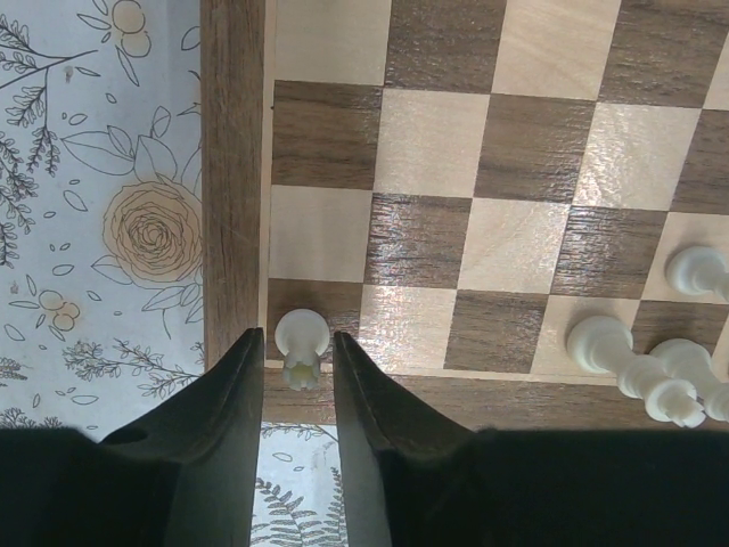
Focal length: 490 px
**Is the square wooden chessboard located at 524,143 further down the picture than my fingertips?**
No.

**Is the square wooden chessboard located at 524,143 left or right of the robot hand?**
With the gripper as reference, the square wooden chessboard located at 524,143 sits to the right.

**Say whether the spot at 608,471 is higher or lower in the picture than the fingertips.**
The spot at 608,471 is lower in the picture.

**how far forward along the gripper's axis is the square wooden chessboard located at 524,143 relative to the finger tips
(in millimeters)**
The forward offset of the square wooden chessboard located at 524,143 from the gripper's fingertips along the tool axis is 41 mm.

